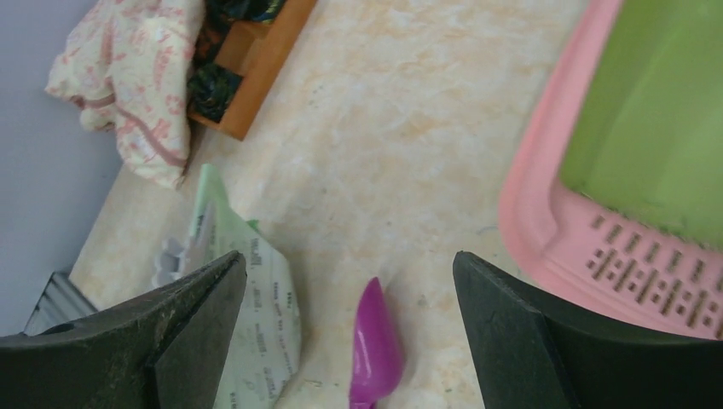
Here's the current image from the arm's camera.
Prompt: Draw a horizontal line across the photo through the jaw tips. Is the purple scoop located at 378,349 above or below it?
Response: Below.

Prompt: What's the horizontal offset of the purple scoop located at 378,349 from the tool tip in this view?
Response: 1.9 cm to the right.

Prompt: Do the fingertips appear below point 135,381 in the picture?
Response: No.

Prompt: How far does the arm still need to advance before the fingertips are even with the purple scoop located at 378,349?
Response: 4.0 cm.

